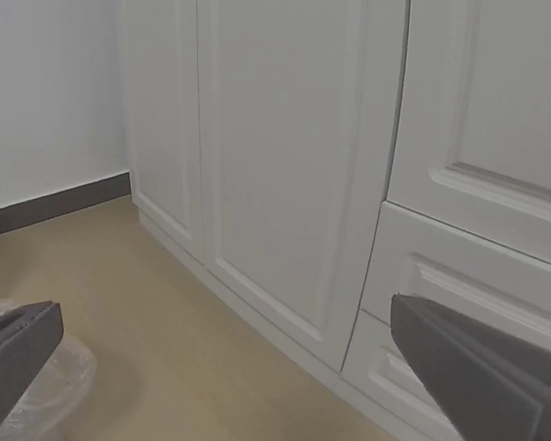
Could you estimate how far pixel (284,367) is from the camera, in centimetres? Number only. -> 76.0
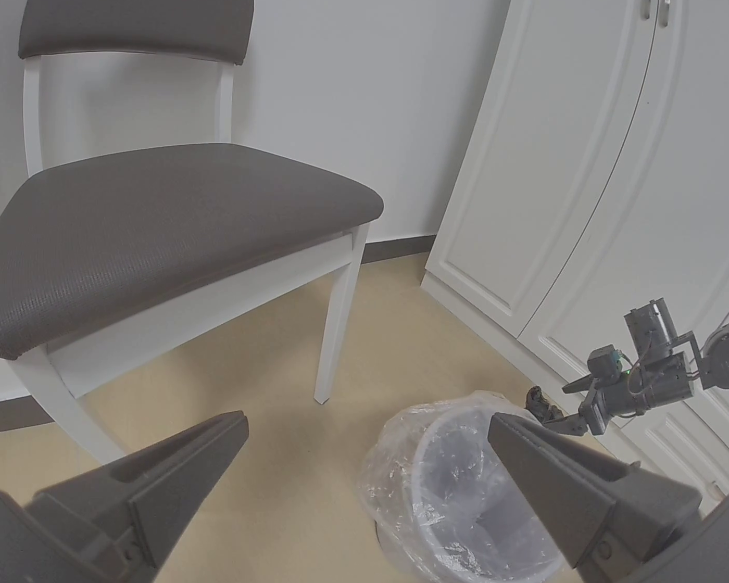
Could you estimate how far pixel (239,393) is from the camera, in centimetres? Number only. -> 51.8
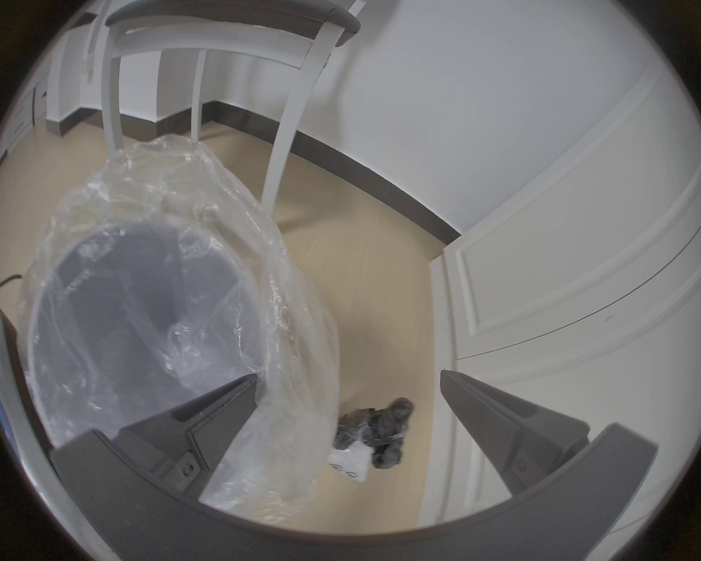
Could you estimate how far pixel (383,225) is from the camera, in centimetres? Number only. -> 68.7
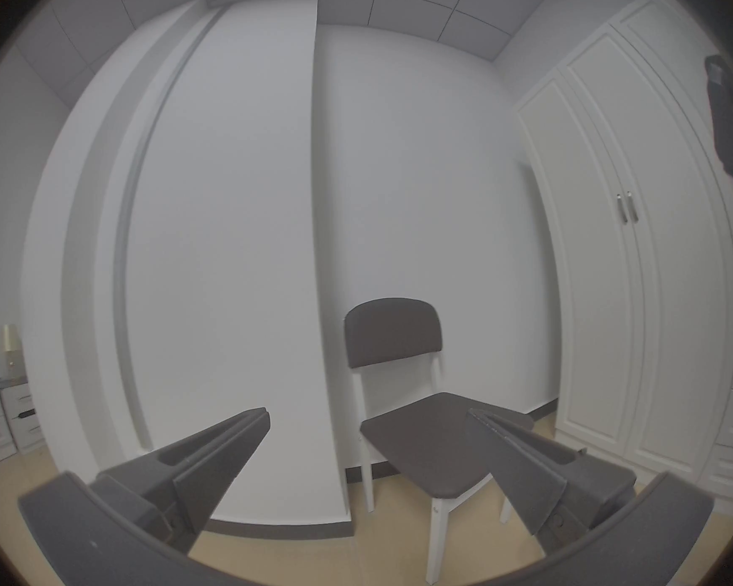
Could you estimate how far pixel (378,472) is from the camera, in centimetres? Number only. -> 78.8
